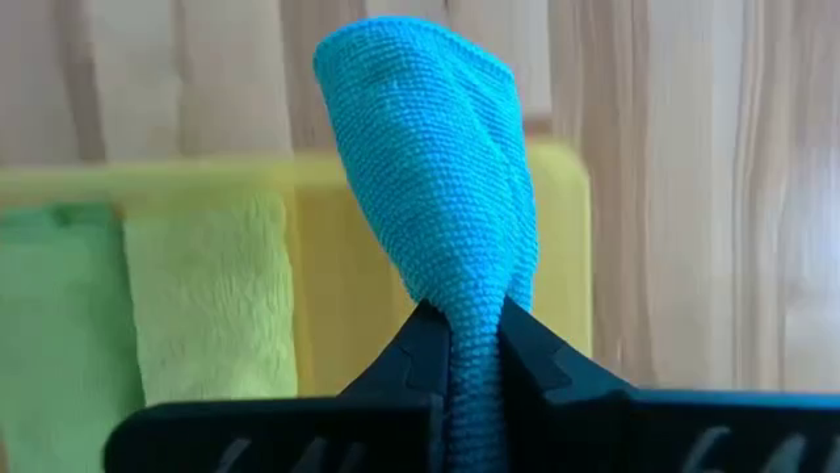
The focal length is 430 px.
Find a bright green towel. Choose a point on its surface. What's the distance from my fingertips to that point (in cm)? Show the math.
Where the fingertips would meet: pixel (463, 310), depth: about 10.9 cm
Bright green towel: pixel (205, 250), depth: about 19.4 cm
Forward = object depth - fingertip depth = 19.4 - 10.9 = 8.5 cm
Right of the fingertips: about -11.0 cm
Down from the fingertips: about -1.3 cm
Distance = sqrt(forward^2 + right^2 + down^2) = sqrt(8.5^2 + (-11.0)^2 + (-1.3)^2) = 14.0 cm
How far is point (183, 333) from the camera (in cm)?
19.4
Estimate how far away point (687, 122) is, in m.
0.216
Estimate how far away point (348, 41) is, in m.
0.109
